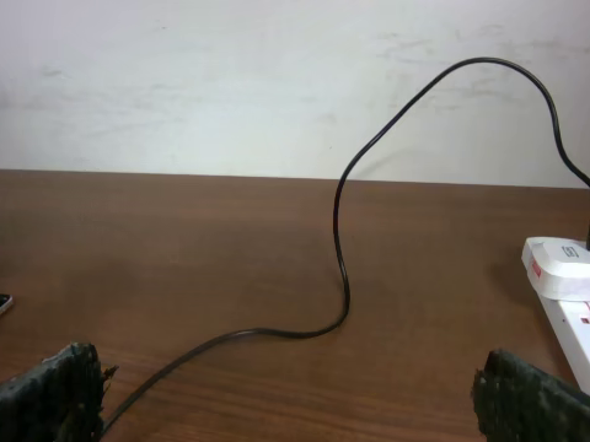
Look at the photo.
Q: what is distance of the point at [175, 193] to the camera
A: approximately 61.2cm
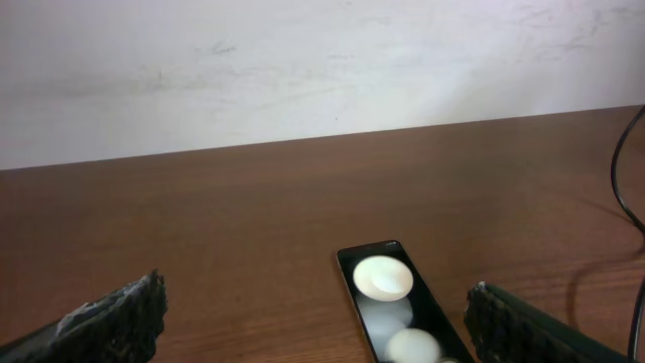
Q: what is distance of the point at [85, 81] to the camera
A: approximately 52.1cm
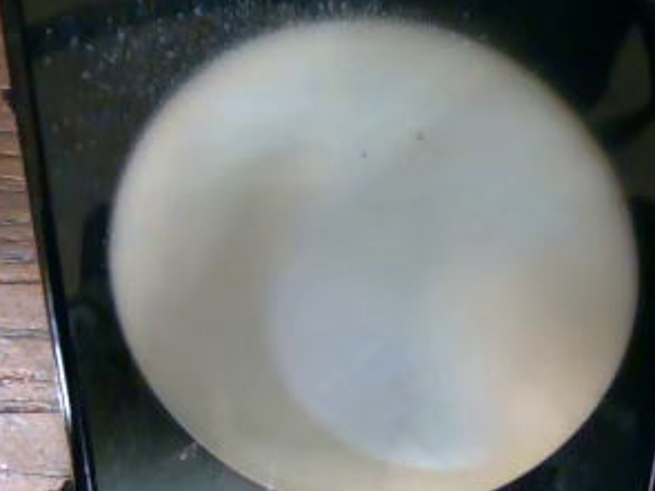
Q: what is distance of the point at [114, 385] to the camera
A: approximately 9.4cm
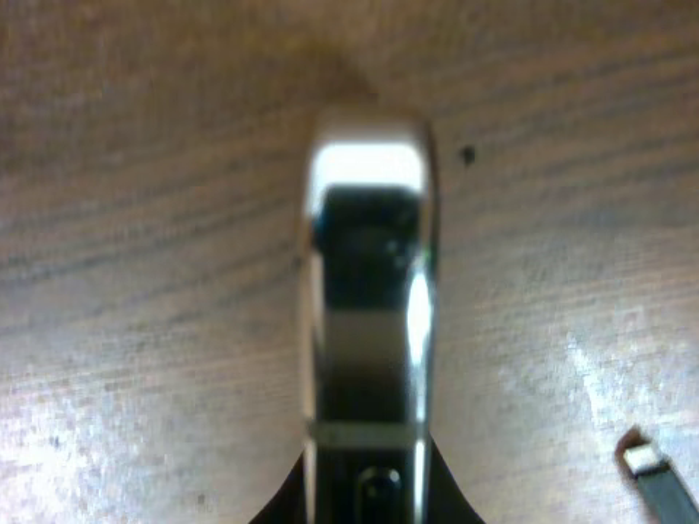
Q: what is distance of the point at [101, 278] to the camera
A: approximately 9.9cm
